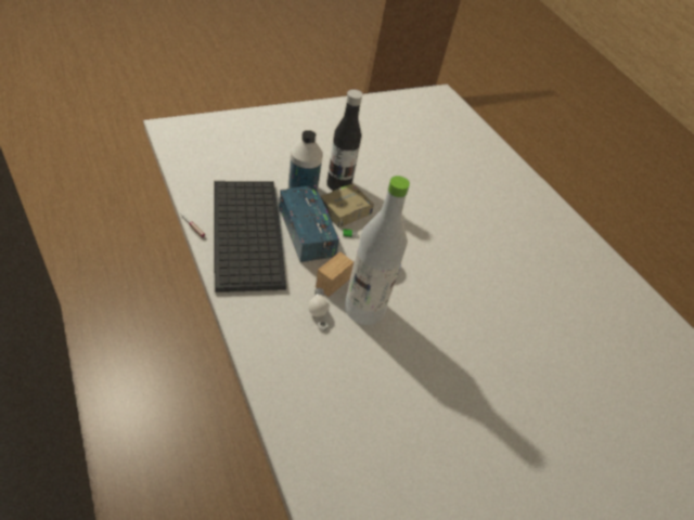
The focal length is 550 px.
In the depth comparison of the box located at <308, 223> and the surface at <2, 119>, the closer one is the box located at <308, 223>.
The straight-line distance between the keyboard located at <246, 237> and the surface at <223, 261> is 7.6 centimeters.
From the camera's viewpoint, the closer of the surface at <648, 252> and the surface at <531, 441> is the surface at <531, 441>.
Along the camera's viewing axis, the block located at <334, 274> is 99.1 centimeters out.
The image puts the keyboard located at <246, 237> at a depth of 106.8 centimeters.
The bulb located at <318, 303> appears at a camera distance of 96.1 centimeters.
Comparing the surface at <484, 232> and the surface at <223, 261>, the more distant object is the surface at <484, 232>.
